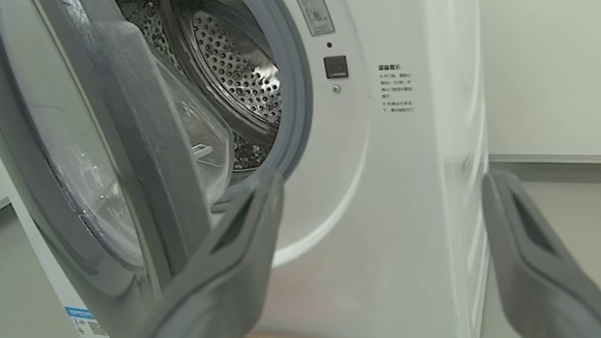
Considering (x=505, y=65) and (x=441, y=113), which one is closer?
(x=441, y=113)

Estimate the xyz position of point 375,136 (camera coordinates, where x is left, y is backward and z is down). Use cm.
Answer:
(-7.2, -49.4, -3.2)

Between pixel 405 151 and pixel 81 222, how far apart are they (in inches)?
14.59

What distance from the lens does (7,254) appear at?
54.94 inches

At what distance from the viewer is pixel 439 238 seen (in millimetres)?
517

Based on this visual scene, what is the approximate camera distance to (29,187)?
0.604 metres

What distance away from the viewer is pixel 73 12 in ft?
0.938

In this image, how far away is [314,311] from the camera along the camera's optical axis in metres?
0.619

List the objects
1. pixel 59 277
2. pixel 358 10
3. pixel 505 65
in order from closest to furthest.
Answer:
pixel 358 10 < pixel 59 277 < pixel 505 65

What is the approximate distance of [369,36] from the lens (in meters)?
0.457

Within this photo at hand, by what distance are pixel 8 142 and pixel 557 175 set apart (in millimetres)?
1088

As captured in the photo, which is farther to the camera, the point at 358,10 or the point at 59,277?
the point at 59,277

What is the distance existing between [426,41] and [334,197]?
20.2cm

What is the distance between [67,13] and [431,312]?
1.500 ft

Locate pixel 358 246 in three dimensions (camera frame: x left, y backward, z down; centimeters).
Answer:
(-6.2, -55.7, 8.6)

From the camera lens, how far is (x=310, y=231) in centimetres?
59.0

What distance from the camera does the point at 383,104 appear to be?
0.477m

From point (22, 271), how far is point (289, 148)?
3.341ft

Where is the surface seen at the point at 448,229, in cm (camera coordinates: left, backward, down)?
(-15.0, -50.9, 6.3)

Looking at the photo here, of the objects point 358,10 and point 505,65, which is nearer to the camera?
point 358,10

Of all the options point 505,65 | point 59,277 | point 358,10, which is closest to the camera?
point 358,10

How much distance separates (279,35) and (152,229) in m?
0.266

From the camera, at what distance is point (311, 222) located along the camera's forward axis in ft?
1.921
